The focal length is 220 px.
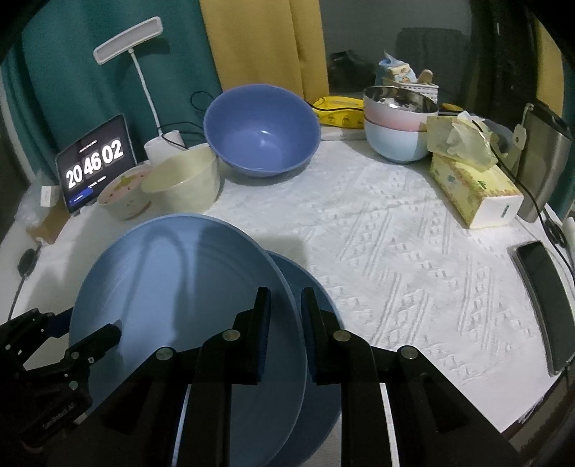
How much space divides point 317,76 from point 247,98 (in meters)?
0.187

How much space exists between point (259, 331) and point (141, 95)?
0.549 metres

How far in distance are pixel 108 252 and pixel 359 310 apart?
21.6 cm

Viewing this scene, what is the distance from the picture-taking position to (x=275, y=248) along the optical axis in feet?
0.753

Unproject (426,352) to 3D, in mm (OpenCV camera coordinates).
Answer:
(109, 92, 127)

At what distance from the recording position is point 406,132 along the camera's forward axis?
240mm

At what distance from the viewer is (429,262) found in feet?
0.590

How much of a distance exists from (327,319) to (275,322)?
3.9cm

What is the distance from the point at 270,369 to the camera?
10.5 centimetres

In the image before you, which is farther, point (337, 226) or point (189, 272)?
point (337, 226)

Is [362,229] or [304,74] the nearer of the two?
[362,229]

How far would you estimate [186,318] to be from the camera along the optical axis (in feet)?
0.454

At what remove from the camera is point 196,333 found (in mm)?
132

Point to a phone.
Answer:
(543, 302)

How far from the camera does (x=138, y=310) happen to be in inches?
5.55

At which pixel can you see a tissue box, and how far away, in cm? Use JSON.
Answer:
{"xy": [471, 190], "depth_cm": 17.5}

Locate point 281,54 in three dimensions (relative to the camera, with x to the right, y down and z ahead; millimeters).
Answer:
(-8, -354, 329)

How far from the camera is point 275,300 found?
122 mm

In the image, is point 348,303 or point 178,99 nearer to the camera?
point 348,303
